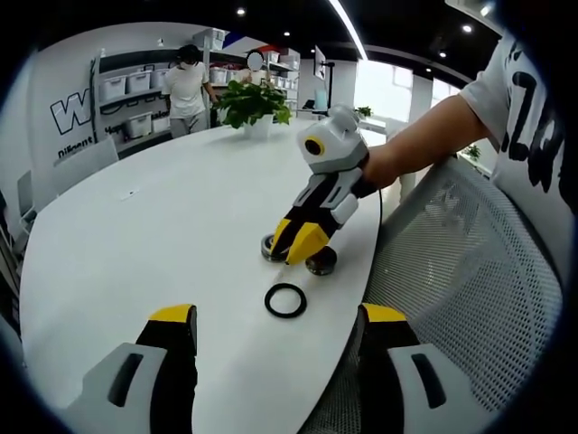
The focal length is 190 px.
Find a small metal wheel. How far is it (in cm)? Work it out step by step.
Pixel: (321, 262)
Edge pixels: (311, 272), (336, 254)
Size in pixels = √((336 - 311)² + (272 - 254)²) = 31 px
True size ≈ 4.1 cm
Depth = focal length · true size / size in pixels = 190 · 4.1 / 31 = 25.1 cm
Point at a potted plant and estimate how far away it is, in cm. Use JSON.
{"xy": [251, 104], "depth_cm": 74.1}
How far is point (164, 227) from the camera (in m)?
0.304
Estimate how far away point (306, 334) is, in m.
0.173
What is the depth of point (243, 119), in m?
0.790
